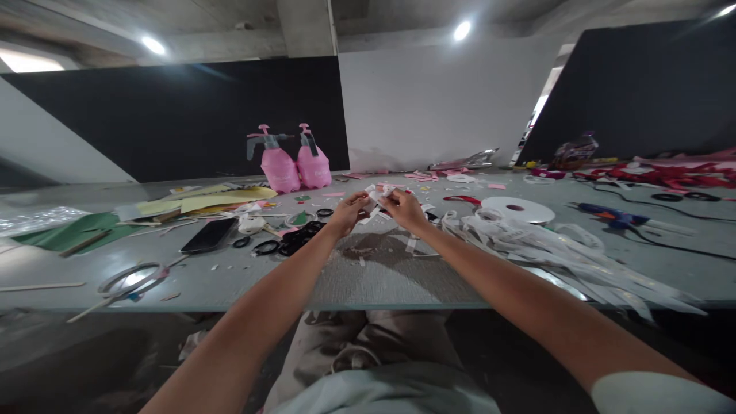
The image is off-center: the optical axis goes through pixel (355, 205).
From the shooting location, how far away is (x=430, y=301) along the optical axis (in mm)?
267

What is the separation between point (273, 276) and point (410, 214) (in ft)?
0.859

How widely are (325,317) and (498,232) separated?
45.3cm

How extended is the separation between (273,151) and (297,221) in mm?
372

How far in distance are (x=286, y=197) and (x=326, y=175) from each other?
0.646ft

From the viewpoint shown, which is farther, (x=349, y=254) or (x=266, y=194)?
(x=266, y=194)

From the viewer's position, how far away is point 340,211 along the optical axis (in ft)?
1.212

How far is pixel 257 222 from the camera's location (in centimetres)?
46.8

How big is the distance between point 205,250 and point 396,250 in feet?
1.403

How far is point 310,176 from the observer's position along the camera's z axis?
715 millimetres

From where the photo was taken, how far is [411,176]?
0.858 metres

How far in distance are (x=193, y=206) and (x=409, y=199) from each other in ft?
2.390

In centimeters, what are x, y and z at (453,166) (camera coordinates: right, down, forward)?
(47.9, -25.2, 88.5)

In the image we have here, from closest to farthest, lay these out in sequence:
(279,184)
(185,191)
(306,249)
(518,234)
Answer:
(306,249) → (518,234) → (279,184) → (185,191)

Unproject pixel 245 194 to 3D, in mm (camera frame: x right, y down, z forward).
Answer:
(-440, -57, 730)

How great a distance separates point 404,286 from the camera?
294mm

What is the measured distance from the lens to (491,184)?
702 millimetres

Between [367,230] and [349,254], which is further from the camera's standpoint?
[367,230]

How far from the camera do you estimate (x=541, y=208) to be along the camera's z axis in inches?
18.29

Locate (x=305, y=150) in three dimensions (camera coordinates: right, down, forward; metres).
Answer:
(-0.189, -0.275, 0.687)

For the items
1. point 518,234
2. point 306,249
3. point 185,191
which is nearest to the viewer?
point 306,249

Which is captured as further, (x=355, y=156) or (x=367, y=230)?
(x=355, y=156)

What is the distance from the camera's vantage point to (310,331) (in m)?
0.384
